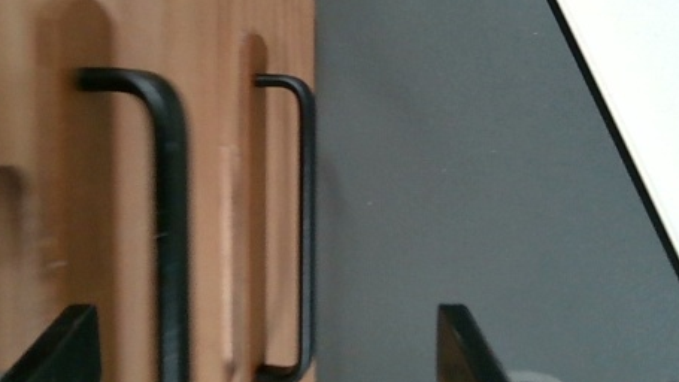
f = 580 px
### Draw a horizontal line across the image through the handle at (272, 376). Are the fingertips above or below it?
In the image, the fingertips are above the handle at (272, 376).

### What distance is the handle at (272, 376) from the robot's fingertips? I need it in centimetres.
Distance is 18.1 centimetres.

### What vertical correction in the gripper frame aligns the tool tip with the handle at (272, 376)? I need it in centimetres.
It's 10.8 centimetres down in the gripper's frame.

